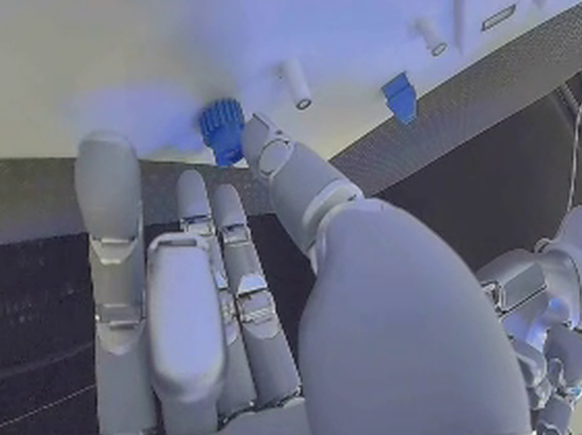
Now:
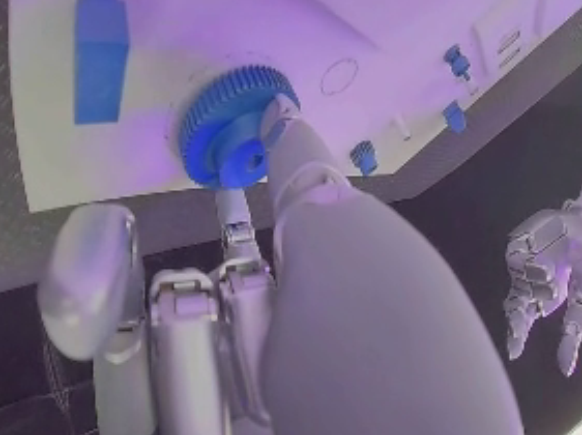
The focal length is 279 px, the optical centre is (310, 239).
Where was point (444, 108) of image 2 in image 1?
[387, 82]
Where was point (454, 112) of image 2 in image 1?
[401, 90]
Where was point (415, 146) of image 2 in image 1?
[338, 136]
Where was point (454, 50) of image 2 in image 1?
out of view
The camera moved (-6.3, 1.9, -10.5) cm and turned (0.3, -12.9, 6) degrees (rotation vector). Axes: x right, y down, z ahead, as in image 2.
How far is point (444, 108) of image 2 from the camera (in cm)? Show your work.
In image 1: (387, 82)
Lens distortion: too large to triangulate
Depth ~ 26.5 cm
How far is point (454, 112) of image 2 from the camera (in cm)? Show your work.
In image 1: (401, 90)
Lens distortion: too large to triangulate
Depth ~ 25.8 cm
